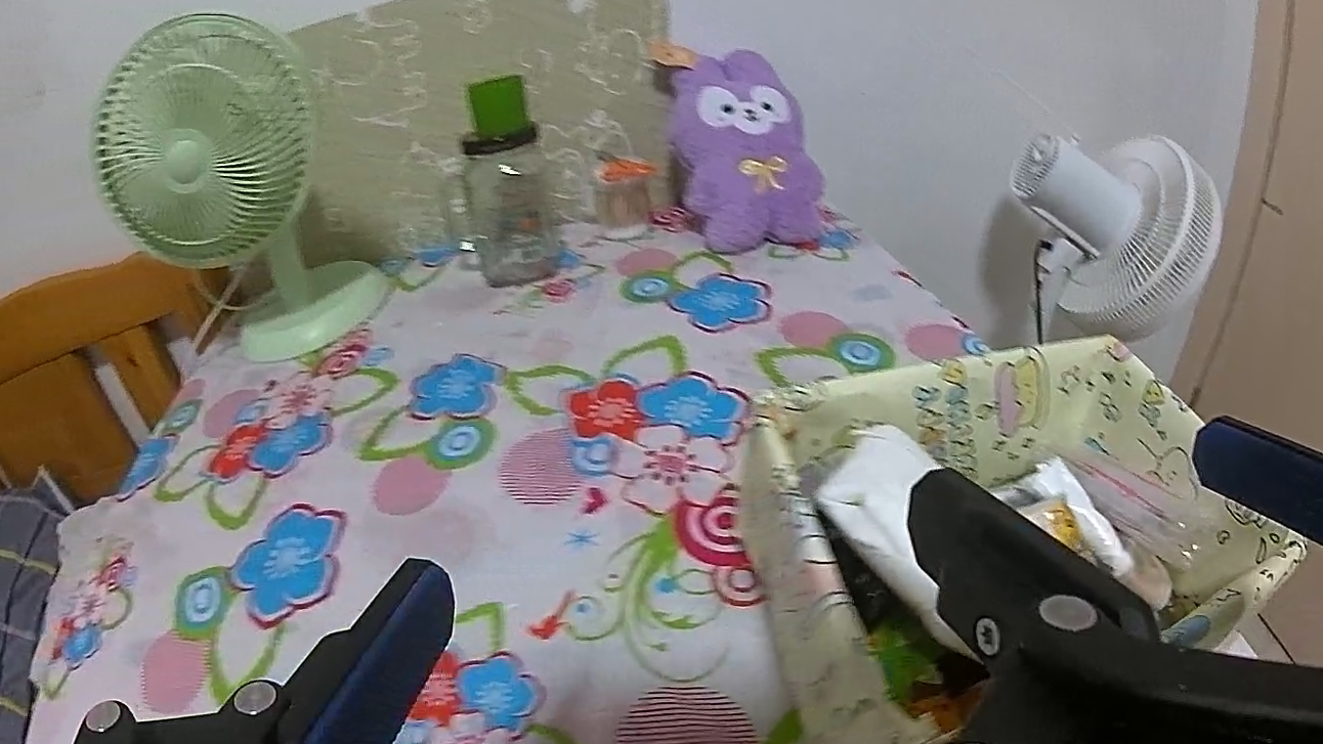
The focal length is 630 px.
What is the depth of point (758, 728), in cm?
23.1
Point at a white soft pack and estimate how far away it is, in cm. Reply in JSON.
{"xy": [873, 500], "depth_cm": 19.5}
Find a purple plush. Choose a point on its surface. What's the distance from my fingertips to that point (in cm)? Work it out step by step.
Where the fingertips would meet: pixel (708, 549), depth ≈ 13.1 cm
Purple plush: pixel (751, 152), depth ≈ 56.2 cm
Ahead = object depth − fingertip depth = 56.2 − 13.1 = 43.1 cm
Right of the fingertips ≈ 3.9 cm
Down from the fingertips ≈ -25.2 cm
Total distance = √(ahead² + right² + down²) = √(43.1² + 3.9² + (-25.2)²) = 50.1 cm
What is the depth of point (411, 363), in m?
0.461
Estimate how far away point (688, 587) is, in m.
0.291
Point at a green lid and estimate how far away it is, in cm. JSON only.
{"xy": [496, 107], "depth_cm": 47.6}
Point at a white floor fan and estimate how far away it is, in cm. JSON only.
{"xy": [1114, 234], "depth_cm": 64.0}
